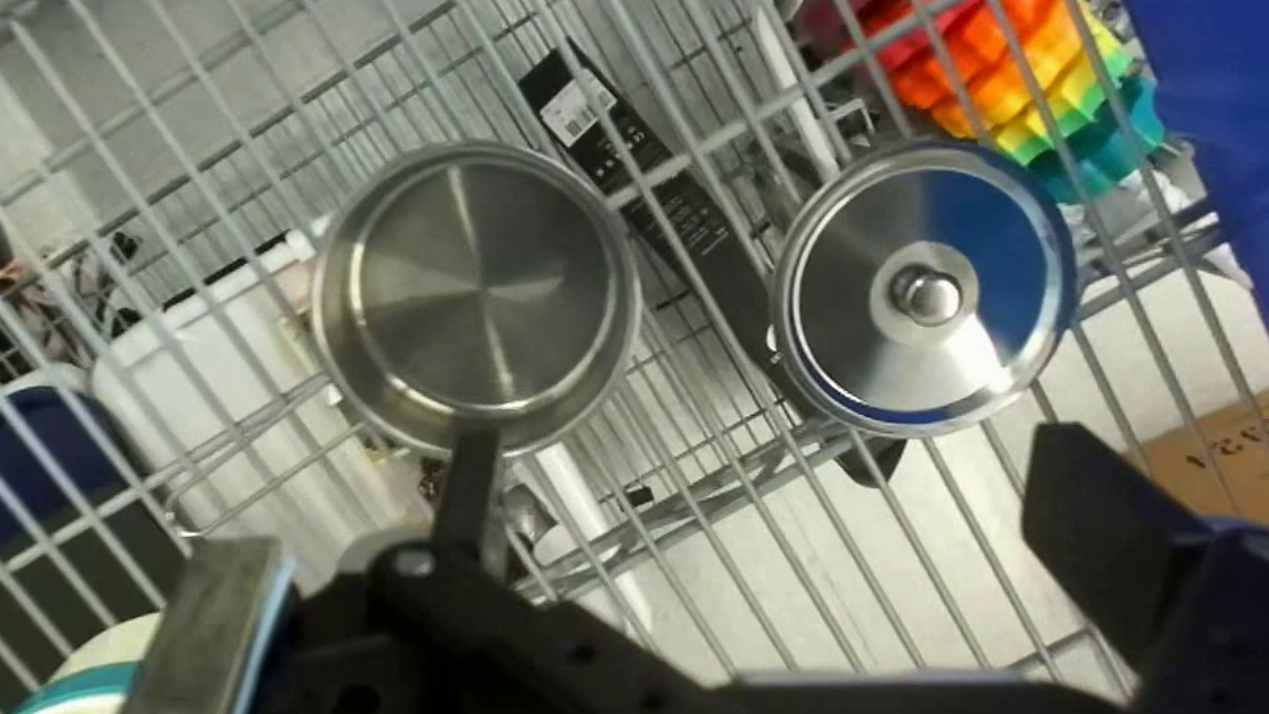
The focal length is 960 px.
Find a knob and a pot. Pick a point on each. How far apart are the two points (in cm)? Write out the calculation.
Knob: at (928, 295), depth ≈ 31.7 cm
Pot: at (479, 289), depth ≈ 31.6 cm
Offset in the image plane ≈ 14.8 cm
Depth offset = 31.7 − 31.6 = 0.1 cm
Straight-line distance = √(offset in the image plane² + depth offset²) = √(14.8² + 0.1²) = 14.8 cm
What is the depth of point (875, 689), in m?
0.09
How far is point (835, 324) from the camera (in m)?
0.33
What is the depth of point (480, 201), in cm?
30.7
